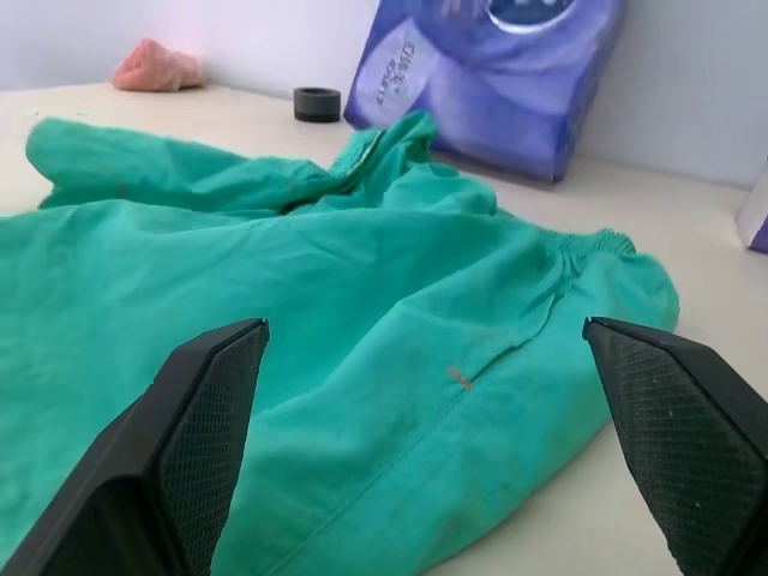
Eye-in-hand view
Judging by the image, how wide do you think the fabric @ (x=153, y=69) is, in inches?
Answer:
about 2.6in
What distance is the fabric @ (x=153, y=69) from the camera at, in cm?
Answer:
about 66.5cm
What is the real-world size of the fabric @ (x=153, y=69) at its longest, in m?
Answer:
about 0.116m
